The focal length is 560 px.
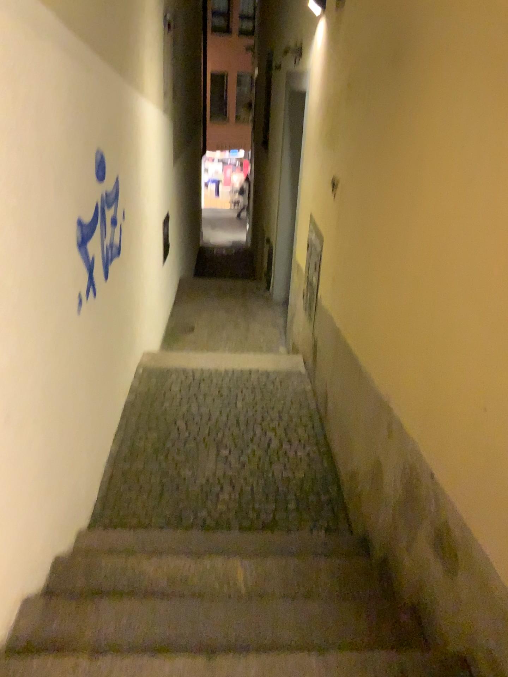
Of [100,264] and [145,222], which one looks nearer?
[100,264]

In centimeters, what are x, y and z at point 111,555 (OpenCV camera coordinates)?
(-56, 88, 221)

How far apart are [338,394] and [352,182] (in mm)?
1221

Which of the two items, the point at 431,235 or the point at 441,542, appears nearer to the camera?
the point at 441,542

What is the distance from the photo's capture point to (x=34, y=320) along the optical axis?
5.82 ft

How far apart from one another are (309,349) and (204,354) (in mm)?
896

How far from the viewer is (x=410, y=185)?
211 centimetres

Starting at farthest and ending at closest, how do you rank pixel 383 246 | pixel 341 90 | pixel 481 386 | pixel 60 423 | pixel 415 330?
pixel 341 90, pixel 383 246, pixel 60 423, pixel 415 330, pixel 481 386

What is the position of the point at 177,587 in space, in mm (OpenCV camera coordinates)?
(-253, 857, 1886)

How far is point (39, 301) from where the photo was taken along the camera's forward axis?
1826mm

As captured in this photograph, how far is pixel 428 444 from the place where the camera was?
181 centimetres

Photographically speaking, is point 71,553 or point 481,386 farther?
point 71,553

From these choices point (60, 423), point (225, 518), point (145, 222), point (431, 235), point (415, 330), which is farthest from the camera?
point (145, 222)

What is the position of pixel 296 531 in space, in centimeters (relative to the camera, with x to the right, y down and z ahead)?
(20, 94, 263)

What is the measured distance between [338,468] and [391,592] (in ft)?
4.19

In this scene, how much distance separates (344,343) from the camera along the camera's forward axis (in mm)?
3221

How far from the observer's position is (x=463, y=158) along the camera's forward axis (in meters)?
1.61

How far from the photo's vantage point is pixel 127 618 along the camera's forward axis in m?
1.61

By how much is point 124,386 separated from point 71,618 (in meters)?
2.41

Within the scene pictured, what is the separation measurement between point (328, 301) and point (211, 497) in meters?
1.55

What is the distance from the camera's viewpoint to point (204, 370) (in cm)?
445

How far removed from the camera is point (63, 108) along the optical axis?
6.76 feet

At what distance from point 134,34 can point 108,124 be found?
116 cm
